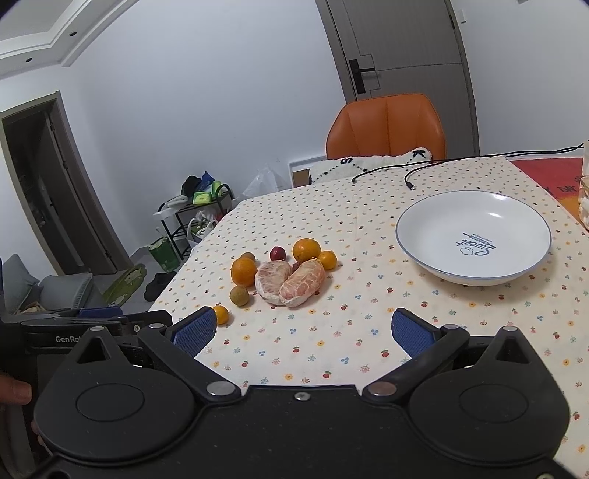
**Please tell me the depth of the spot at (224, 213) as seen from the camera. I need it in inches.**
80 inches

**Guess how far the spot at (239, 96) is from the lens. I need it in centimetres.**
171 centimetres

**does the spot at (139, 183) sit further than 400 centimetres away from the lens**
nope

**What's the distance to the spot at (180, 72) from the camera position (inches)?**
64 inches

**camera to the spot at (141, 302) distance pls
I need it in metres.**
1.87 metres

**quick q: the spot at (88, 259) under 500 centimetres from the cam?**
yep

